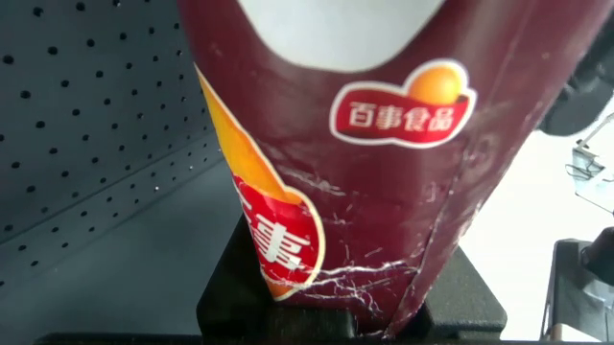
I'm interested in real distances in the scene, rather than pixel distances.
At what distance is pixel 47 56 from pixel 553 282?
617mm

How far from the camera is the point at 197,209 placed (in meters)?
0.371

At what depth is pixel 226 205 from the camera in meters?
0.384

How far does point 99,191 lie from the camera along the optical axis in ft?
1.000

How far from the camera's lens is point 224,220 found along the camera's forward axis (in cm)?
36.7

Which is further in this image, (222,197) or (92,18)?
(222,197)

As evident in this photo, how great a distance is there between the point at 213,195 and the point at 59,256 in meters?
0.162

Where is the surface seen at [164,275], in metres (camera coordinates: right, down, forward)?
(-0.139, 0.093, 0.306)

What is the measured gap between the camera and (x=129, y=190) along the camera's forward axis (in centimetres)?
33.4

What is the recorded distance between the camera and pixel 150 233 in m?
0.336

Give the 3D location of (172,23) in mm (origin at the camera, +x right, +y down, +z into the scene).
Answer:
(-123, -143, 284)

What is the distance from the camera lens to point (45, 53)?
21.3 cm

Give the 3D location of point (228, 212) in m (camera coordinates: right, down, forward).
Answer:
(-0.093, 0.039, 0.377)

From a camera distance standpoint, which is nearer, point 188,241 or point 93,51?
point 93,51

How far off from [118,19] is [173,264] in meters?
0.224

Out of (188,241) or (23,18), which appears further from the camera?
(188,241)

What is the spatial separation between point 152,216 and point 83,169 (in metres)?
0.092

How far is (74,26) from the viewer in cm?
22.0

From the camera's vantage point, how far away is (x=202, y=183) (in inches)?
15.84

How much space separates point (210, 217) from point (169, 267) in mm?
74

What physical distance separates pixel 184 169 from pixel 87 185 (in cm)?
11.4
